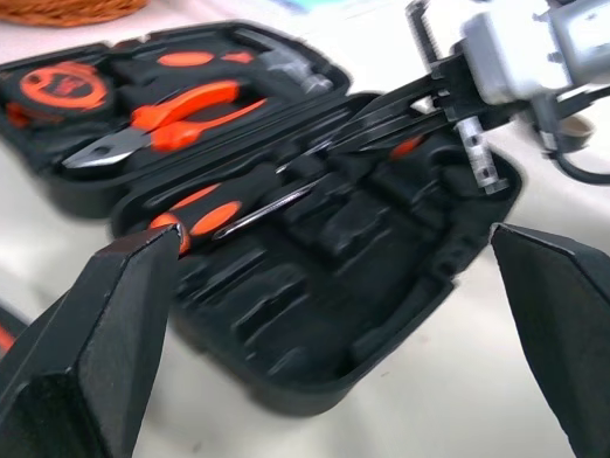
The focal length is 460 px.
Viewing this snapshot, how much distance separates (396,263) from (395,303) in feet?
0.088

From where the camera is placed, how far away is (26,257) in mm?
208

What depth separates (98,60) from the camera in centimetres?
29.2

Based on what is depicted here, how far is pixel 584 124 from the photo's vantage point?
40.9 centimetres

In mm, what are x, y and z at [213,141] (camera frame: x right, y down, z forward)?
(-51, -48, 253)

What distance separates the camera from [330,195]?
0.254 m

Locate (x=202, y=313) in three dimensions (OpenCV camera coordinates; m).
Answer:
(-0.041, 0.034, 0.184)

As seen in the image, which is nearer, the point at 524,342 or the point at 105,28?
the point at 524,342

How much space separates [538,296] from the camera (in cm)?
8.7

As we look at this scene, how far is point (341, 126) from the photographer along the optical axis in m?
0.302

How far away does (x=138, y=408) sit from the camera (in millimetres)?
76

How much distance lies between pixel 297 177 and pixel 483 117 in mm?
110

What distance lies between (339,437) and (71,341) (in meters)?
0.141

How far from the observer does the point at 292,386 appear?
16.7 centimetres

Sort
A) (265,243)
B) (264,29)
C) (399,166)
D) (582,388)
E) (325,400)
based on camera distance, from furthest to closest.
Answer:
(264,29), (399,166), (265,243), (325,400), (582,388)

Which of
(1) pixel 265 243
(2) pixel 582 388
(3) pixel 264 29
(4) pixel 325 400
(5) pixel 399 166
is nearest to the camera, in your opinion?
(2) pixel 582 388

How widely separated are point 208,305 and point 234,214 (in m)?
0.054

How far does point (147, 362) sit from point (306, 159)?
20.1cm

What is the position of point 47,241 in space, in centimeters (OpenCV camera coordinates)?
(-12.4, 0.6, 21.7)

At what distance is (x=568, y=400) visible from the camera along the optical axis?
0.254 feet

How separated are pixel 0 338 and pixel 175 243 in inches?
4.55

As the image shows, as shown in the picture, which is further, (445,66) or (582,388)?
(445,66)
